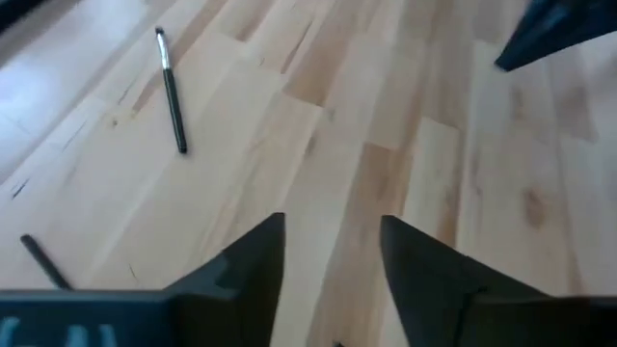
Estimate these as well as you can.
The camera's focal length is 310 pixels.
> Which of the thin dark stick near (29, 241) or the thin dark brush handle near (168, 73) would a right-to-left scan of the image pass over second?
The thin dark stick.
> In the camera's image, would moving the thin dark stick near (29, 241) straight to the left head it toward the thin dark brush handle near (168, 73)?
No.
> Printing this photo line by line beginning at the top, would the thin dark stick near (29, 241) start printing later than the thin dark brush handle near (168, 73)?
Yes.
